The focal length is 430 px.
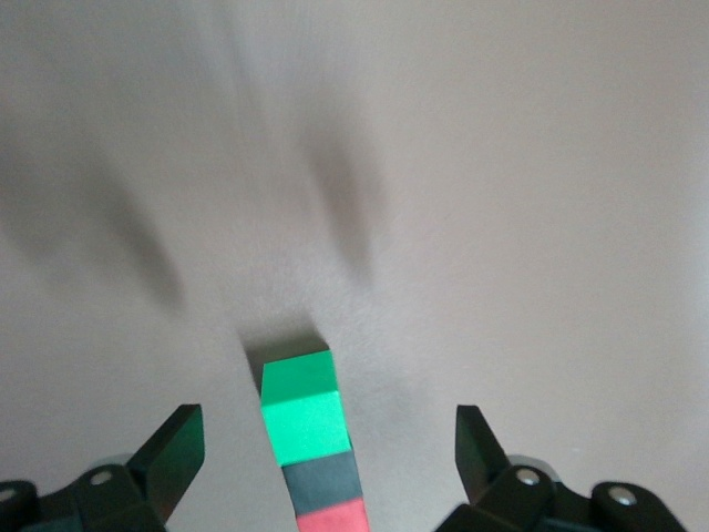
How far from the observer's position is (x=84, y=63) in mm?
165

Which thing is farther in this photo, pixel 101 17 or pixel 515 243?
pixel 515 243

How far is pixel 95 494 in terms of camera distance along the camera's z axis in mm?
98

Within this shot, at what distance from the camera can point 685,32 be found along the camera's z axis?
0.21 metres

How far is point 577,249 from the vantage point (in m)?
0.23

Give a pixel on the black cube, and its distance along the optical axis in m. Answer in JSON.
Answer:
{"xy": [322, 486], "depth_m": 0.196}

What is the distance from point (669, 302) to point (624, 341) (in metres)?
0.04

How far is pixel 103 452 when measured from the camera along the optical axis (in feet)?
0.71

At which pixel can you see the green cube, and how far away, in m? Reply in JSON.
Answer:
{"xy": [301, 411], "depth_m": 0.183}

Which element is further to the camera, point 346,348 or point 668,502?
point 668,502

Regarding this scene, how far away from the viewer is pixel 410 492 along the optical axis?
0.26 meters

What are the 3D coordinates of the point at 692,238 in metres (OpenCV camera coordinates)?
(0.194, -0.018, 0.246)

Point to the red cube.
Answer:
(334, 519)

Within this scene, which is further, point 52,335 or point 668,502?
point 668,502

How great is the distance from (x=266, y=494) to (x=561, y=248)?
0.21 metres

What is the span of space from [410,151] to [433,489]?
0.20 m

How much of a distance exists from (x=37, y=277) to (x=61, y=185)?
4.3 cm

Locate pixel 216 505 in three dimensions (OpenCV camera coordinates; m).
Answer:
(-0.079, 0.132, 0.239)

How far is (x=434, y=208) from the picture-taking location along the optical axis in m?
0.21

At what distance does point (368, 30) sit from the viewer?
181mm
